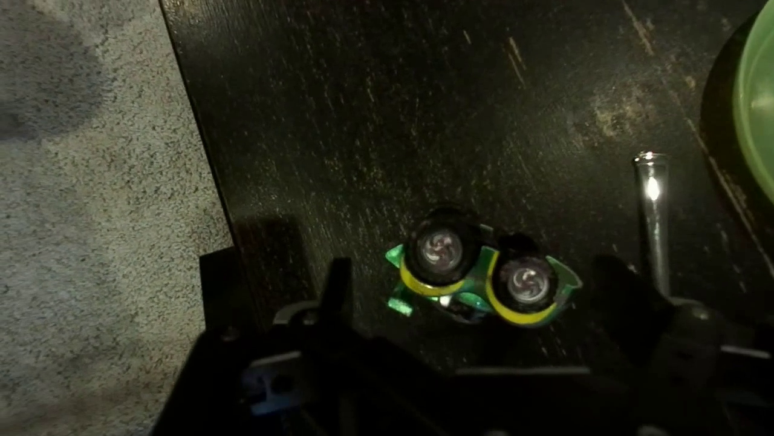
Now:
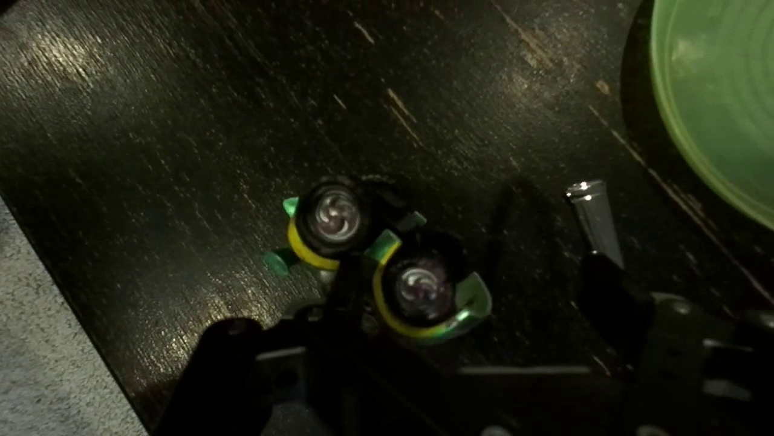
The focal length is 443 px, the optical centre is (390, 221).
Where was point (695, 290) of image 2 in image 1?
[720, 263]
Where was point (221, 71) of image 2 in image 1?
out of view
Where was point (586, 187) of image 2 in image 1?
[649, 157]
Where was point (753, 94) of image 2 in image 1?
out of view
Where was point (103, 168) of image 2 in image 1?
[262, 40]
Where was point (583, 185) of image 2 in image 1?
[647, 155]
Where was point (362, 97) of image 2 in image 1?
[487, 39]
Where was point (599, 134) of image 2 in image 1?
[676, 119]
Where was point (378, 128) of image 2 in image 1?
[494, 67]
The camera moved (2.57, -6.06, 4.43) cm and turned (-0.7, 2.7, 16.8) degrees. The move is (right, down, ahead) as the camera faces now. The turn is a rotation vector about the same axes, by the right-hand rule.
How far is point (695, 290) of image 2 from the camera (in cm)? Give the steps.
Same point in image 1: (720, 263)
Lens distortion: small
Without the rotation = (720, 263) rotated by (0.7, -2.7, -16.8) degrees = (686, 165)
Disparity in y = 165 - 290 = -125 px
Pixels from centre = 165 - 221 = -56 px
Depth = (focal length × move down - pixels from centre × move ahead) / disparity = (443 × (-6.06) - (-56) × 4.43) / (-125) = (-2684.58 - (-248.08)) / (-125) = -2436.5 / (-125) = 19.5 cm
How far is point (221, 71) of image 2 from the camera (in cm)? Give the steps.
Same point in image 1: out of view, so can't triangulate
Depth ≈ 23.3 cm
